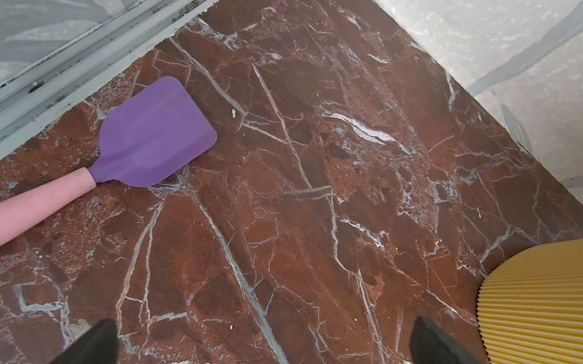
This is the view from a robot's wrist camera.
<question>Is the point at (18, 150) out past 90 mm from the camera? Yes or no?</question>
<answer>yes</answer>
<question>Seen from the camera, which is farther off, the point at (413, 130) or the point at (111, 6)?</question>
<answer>the point at (413, 130)</answer>
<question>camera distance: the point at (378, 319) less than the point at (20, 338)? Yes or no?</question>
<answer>no</answer>
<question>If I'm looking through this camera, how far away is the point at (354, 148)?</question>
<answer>approx. 341 mm</answer>
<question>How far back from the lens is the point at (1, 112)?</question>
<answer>approx. 237 mm</answer>
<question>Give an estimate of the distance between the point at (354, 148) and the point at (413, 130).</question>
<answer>approx. 99 mm</answer>
